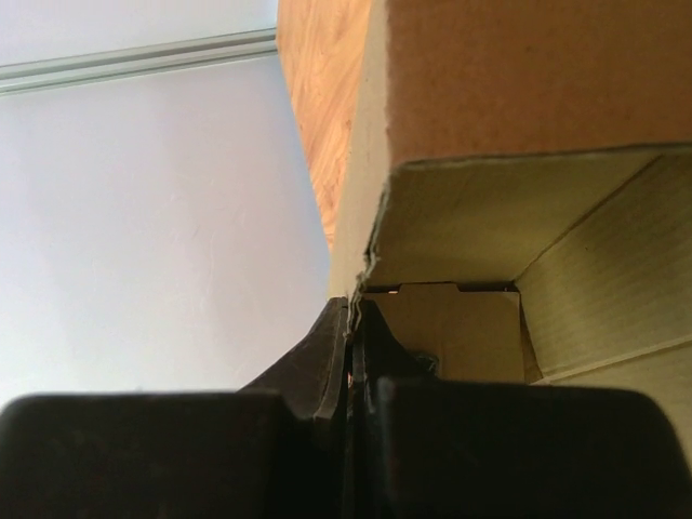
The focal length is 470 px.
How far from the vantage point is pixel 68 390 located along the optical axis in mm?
692

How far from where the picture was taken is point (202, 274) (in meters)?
0.73

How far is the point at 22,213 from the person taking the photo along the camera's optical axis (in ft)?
2.28

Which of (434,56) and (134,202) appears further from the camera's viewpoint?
(134,202)

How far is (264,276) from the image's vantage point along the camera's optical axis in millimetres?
748

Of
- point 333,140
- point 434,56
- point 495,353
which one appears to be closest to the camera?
point 434,56

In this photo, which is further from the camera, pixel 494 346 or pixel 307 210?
pixel 307 210

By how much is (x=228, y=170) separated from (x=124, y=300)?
0.844 feet

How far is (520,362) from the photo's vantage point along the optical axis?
0.689 feet

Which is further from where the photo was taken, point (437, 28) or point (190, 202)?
point (190, 202)

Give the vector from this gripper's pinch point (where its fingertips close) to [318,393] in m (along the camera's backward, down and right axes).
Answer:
(0.073, 0.005, 0.000)

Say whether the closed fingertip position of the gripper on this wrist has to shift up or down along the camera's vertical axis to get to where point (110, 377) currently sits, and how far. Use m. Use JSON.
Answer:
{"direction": "down", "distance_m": 0.162}

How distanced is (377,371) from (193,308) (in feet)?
2.26

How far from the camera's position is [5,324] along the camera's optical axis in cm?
68.3

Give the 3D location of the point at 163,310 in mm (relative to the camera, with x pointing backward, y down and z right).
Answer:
(-720, 79, -282)

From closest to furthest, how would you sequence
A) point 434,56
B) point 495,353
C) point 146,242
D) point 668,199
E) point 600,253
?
point 434,56 < point 668,199 < point 600,253 < point 495,353 < point 146,242

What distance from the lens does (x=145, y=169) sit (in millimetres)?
727

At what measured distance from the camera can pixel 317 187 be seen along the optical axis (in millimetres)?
678

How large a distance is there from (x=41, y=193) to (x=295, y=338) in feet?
1.46

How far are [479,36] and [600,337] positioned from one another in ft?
0.48

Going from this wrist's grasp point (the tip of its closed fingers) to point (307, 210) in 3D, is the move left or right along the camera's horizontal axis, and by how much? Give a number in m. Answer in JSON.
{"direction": "left", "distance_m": 0.059}

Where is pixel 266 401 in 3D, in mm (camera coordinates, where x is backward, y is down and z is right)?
(-36, 11, -6)

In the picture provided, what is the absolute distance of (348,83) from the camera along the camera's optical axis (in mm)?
404

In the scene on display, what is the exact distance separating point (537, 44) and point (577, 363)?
155 millimetres

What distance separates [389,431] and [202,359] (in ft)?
2.44

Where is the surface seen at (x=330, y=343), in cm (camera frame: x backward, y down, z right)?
(-10.4, 1.9, -0.4)

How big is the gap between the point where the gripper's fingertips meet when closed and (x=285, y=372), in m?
0.06
